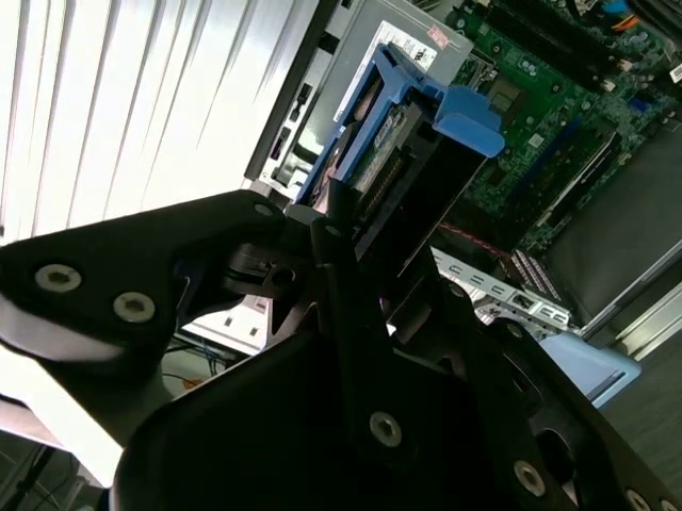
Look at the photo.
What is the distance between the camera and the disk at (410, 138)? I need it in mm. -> approx. 123 millimeters
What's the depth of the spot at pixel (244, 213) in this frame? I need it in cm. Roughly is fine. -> approx. 10 centimeters
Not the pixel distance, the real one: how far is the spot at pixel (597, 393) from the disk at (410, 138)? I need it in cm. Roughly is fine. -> approx. 69 centimeters
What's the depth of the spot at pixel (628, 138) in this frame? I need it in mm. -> approx. 442 millimeters
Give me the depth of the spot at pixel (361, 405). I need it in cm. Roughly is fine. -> approx. 7 centimeters
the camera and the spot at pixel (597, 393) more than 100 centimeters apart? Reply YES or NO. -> NO
